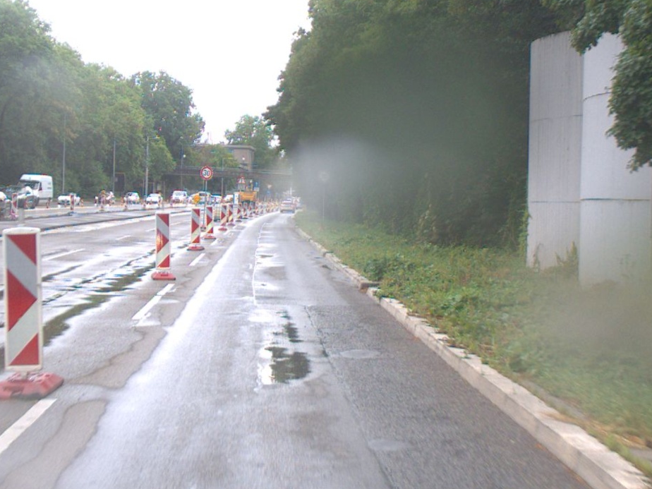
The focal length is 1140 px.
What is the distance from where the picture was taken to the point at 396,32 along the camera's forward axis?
124 feet

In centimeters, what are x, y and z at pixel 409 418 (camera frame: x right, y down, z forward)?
(62, 123, 853)

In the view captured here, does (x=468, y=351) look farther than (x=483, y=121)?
No

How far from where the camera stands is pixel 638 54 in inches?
438

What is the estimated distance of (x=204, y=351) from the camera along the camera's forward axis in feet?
39.2

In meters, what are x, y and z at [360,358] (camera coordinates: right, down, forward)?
(0.35, 1.11, 11.72)

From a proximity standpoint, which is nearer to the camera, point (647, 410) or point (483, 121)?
point (647, 410)

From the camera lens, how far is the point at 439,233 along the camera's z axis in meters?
32.8

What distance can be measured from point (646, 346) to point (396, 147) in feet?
87.5

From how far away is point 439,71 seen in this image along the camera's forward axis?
30422 millimetres

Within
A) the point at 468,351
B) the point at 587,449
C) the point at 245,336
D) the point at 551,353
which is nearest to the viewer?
the point at 587,449

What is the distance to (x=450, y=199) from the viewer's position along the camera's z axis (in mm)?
34123

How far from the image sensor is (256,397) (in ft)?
30.0

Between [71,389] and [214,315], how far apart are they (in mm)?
6216

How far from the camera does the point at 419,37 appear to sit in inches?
1210

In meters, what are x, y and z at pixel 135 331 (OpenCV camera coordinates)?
(-2.23, 0.98, 13.29)

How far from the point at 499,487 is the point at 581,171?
15.1 meters

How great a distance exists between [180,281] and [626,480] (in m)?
15.9

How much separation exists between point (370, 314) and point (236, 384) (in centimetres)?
652

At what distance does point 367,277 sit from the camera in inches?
869

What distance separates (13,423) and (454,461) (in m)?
3.37

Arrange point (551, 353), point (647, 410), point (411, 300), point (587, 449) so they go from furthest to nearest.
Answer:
1. point (411, 300)
2. point (551, 353)
3. point (647, 410)
4. point (587, 449)
